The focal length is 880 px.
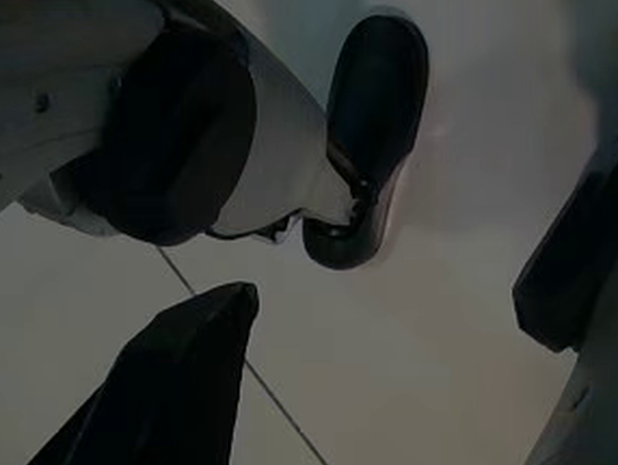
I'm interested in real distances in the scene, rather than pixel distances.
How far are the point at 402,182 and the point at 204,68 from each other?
398 millimetres

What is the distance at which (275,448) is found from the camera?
798 mm

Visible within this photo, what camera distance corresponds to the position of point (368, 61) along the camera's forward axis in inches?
24.75

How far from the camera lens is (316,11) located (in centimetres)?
65.6

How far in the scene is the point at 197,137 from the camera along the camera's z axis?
0.959 ft

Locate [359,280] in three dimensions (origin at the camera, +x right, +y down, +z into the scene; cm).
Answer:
(4.2, 3.9, 71.1)

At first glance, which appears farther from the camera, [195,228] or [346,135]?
[346,135]

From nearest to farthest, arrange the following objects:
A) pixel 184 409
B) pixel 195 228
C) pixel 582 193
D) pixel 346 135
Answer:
pixel 184 409, pixel 582 193, pixel 195 228, pixel 346 135

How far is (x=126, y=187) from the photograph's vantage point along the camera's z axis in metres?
0.281

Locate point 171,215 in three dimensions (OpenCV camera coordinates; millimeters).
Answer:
(-44, -6, 294)

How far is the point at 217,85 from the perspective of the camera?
0.298 metres

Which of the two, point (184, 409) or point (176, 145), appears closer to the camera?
point (184, 409)

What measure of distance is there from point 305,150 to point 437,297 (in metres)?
0.310

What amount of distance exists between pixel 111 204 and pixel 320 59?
0.405m

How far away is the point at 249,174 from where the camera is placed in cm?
35.0

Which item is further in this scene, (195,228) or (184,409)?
(195,228)

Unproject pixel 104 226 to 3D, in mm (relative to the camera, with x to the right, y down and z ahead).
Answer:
(-68, -2, 307)

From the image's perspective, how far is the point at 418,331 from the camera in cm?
70.4

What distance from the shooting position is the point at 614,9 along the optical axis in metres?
0.570

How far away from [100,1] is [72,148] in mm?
44

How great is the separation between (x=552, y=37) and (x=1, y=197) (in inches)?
18.09

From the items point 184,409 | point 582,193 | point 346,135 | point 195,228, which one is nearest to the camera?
point 184,409

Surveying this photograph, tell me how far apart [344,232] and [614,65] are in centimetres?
22.9
